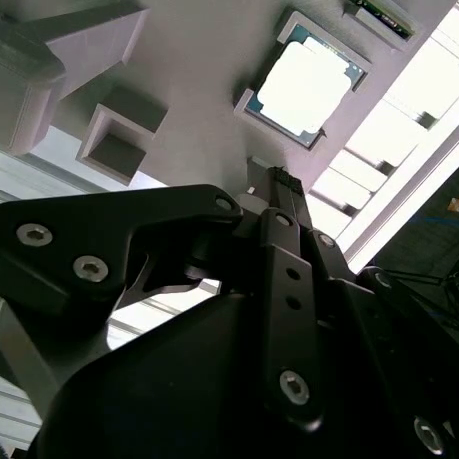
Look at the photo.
The estimated width of the cpu is 0.044 m.
From the look of it, the green strip is 0.198 m from the camera.
